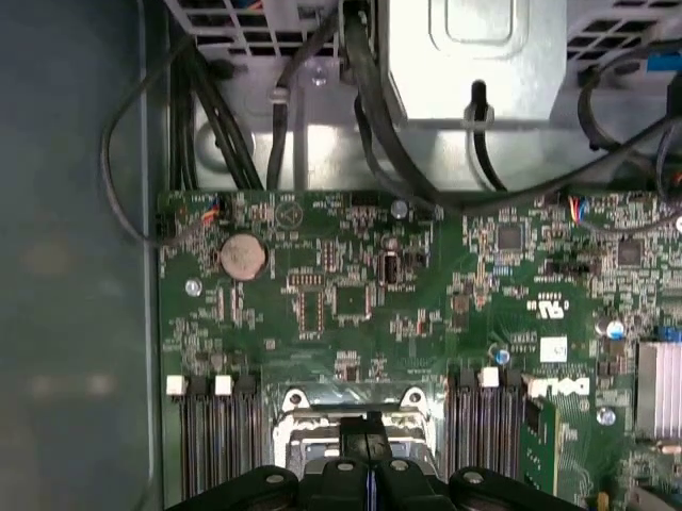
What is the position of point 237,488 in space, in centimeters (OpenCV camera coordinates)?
(-2.3, 5.2, 9.6)

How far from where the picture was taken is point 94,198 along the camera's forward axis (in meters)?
0.147

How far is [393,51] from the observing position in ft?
0.364

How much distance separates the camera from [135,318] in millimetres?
178

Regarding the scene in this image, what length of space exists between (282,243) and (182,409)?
0.088 meters

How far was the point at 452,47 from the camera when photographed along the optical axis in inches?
4.38

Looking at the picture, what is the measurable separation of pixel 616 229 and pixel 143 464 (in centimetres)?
24.0

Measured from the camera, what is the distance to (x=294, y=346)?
0.196 m

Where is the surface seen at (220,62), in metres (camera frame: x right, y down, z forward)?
(-0.056, -0.094, 0.199)

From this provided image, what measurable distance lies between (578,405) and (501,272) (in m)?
0.075

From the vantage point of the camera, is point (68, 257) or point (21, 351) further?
point (68, 257)

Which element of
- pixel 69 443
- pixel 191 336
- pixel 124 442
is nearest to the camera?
pixel 69 443

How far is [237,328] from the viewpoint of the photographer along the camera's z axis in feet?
0.641

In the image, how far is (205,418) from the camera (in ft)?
0.635

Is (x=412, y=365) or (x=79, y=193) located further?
(x=412, y=365)

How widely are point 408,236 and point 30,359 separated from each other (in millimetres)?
147

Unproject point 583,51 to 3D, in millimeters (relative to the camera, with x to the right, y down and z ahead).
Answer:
(111, -94, 189)

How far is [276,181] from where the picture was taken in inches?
8.08

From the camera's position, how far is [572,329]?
0.199 metres

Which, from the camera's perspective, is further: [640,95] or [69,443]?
[640,95]

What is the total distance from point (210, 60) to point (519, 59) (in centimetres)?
14.4

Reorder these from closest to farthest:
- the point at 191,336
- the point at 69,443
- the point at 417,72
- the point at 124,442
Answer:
the point at 417,72 → the point at 69,443 → the point at 124,442 → the point at 191,336

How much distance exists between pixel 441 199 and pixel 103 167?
124 millimetres
